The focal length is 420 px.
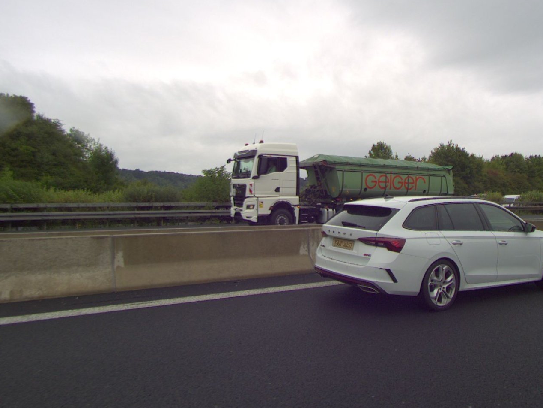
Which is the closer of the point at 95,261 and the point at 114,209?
the point at 95,261

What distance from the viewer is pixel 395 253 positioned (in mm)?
5063

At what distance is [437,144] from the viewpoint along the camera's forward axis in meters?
70.0

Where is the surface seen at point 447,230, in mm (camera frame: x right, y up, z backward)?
(2369, -344, -5537)

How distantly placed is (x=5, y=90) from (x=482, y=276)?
55835 mm

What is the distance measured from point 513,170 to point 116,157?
6876 centimetres

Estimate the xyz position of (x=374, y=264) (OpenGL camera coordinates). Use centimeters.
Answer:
(122, -68, -493)

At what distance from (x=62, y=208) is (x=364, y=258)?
1963 cm

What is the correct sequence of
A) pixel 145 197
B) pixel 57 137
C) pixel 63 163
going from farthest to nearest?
pixel 57 137
pixel 63 163
pixel 145 197

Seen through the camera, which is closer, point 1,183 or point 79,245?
point 79,245

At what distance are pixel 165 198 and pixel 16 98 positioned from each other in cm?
3375

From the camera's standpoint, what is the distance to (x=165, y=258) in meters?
6.98

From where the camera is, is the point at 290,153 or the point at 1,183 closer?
the point at 290,153

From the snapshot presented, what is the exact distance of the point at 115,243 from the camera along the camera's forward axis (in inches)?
261

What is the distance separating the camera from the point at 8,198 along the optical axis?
19544 mm

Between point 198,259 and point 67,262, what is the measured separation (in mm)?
1943

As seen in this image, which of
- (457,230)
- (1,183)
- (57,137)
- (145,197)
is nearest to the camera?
(457,230)

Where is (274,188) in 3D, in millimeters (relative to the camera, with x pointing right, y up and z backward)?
(144, 631, -17640)

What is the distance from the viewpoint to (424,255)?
17.3 ft

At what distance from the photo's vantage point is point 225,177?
80.7ft

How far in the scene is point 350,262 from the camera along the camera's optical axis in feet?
15.6

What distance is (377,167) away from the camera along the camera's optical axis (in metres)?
19.6

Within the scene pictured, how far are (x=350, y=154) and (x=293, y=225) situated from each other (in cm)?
1533
